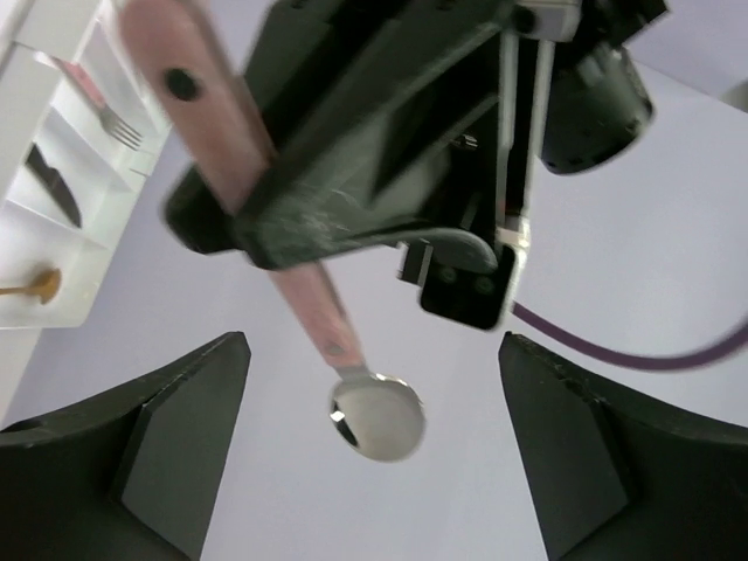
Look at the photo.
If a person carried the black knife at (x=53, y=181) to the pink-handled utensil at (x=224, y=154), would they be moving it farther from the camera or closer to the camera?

closer

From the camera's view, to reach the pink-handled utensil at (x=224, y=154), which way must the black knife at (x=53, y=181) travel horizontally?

right

